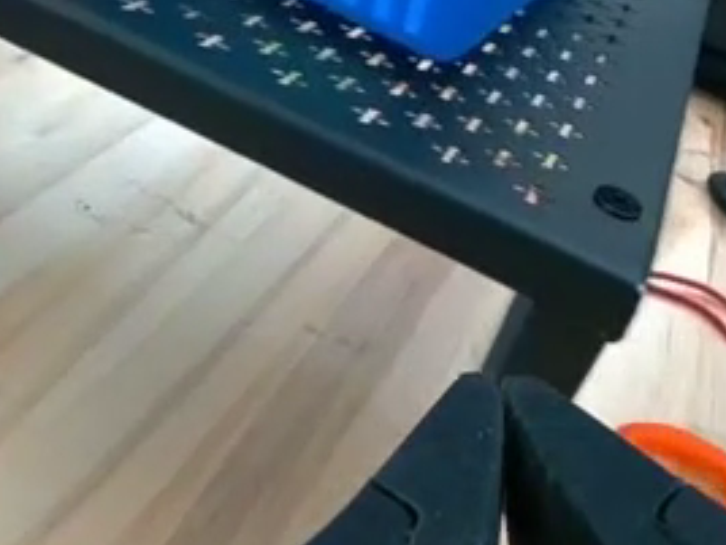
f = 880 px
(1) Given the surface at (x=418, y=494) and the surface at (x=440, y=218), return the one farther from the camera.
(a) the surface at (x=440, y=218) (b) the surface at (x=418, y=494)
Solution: a
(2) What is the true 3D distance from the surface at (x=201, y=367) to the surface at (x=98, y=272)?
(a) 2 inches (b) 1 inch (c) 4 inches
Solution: a
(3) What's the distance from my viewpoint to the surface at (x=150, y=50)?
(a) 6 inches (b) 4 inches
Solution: a
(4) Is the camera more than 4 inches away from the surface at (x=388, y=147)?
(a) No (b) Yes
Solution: b
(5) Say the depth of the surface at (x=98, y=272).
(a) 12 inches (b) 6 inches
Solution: a
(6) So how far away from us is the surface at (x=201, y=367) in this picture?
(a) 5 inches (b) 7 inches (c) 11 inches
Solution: c
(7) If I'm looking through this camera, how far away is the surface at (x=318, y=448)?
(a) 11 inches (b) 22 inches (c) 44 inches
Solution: a
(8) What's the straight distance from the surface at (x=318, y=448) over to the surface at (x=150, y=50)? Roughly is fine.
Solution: 6 inches.
